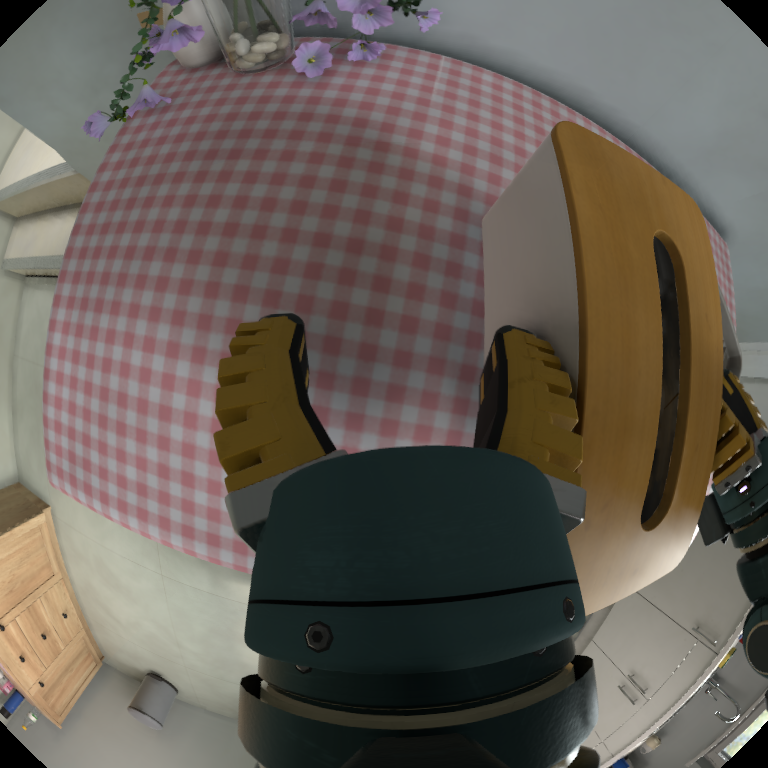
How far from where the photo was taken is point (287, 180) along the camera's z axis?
0.691ft

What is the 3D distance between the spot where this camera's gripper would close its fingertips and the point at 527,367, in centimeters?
4.8

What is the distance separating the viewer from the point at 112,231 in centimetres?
19.2

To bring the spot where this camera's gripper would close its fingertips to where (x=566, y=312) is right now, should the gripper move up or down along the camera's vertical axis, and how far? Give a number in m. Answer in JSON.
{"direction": "up", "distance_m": 0.017}

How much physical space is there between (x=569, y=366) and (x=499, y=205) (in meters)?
0.107

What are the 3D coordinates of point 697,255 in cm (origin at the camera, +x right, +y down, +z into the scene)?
(16.6, -6.8, 9.1)

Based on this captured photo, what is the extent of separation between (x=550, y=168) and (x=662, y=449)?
7.05 inches

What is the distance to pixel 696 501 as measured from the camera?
0.098 m

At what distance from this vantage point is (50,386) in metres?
0.189

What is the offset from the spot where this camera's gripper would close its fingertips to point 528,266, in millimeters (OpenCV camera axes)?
(59, -44, 3)

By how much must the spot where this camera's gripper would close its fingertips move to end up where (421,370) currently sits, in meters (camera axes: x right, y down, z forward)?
(0.023, -0.002, 0.114)

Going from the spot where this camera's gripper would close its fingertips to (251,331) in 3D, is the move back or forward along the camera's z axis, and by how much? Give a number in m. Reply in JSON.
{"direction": "back", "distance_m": 0.019}

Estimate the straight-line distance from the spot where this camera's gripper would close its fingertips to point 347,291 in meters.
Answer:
0.125

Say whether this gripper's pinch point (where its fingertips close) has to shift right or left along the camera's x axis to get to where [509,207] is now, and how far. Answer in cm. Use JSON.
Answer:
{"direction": "right", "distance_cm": 6.0}

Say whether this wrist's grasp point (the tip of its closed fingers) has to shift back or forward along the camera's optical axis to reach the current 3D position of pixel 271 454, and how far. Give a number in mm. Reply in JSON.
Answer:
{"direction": "back", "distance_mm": 54}

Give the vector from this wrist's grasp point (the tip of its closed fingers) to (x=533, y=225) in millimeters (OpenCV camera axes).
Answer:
(60, -61, -6)

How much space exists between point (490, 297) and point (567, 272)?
0.250 ft

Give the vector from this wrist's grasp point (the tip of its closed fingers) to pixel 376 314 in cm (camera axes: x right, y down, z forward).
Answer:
(-1.1, -4.3, 10.8)

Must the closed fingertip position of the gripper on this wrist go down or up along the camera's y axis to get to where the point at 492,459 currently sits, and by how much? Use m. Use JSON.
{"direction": "down", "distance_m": 0.021}

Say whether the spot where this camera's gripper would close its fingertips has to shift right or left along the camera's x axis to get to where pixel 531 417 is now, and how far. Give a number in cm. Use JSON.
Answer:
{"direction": "right", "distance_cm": 3.5}
